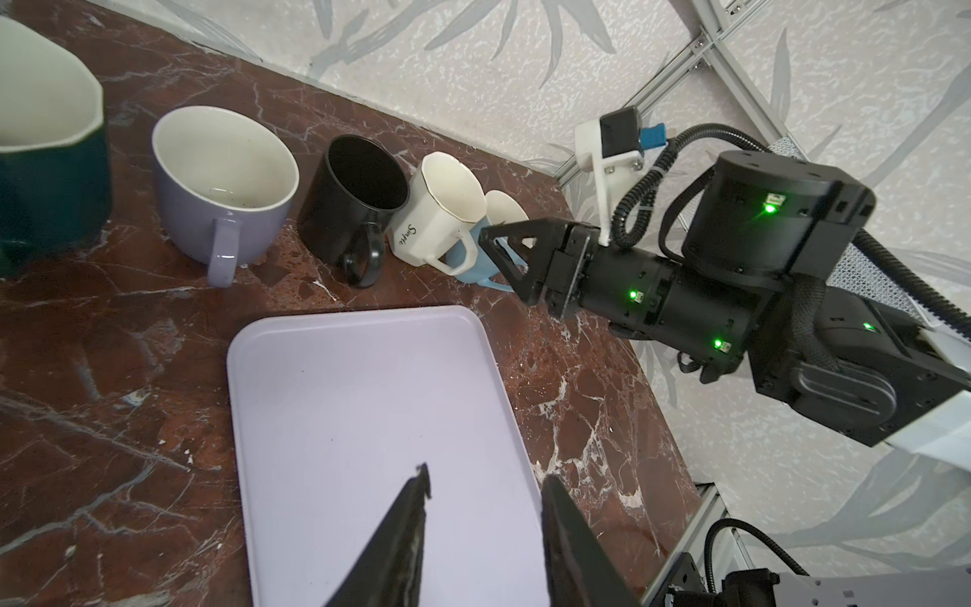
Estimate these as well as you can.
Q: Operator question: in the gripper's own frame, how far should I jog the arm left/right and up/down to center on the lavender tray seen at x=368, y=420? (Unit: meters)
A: left: 0.106 meters, then down: 0.145 meters
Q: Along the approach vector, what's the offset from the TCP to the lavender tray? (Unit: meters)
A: 0.171 meters
